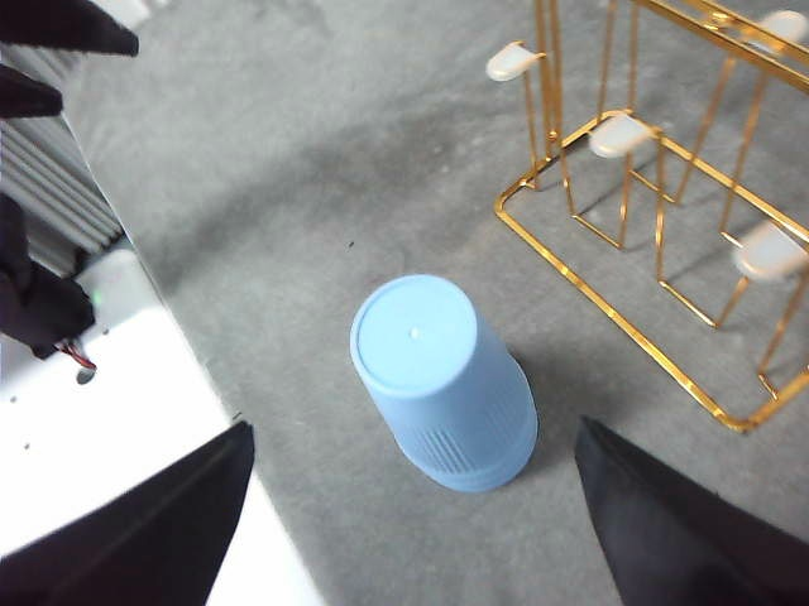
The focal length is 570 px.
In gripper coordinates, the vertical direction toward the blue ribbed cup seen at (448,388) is down.
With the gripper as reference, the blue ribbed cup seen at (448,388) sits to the right.
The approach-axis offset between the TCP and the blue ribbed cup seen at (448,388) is 10 centimeters.
